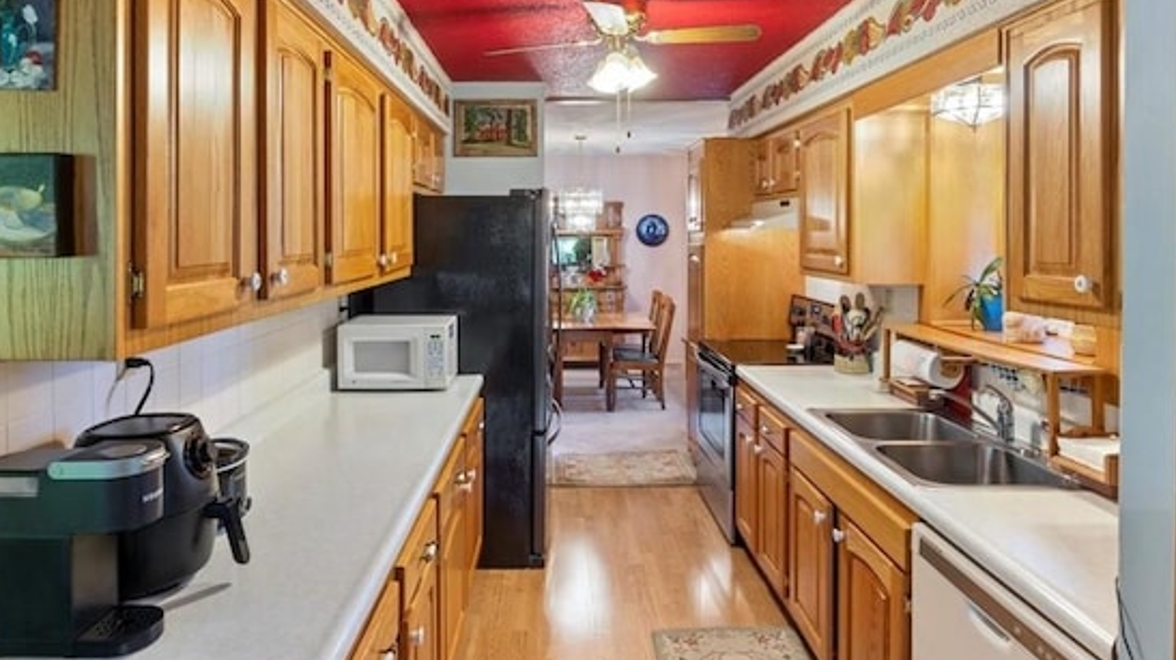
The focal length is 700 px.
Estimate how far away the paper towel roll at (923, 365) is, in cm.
250.0
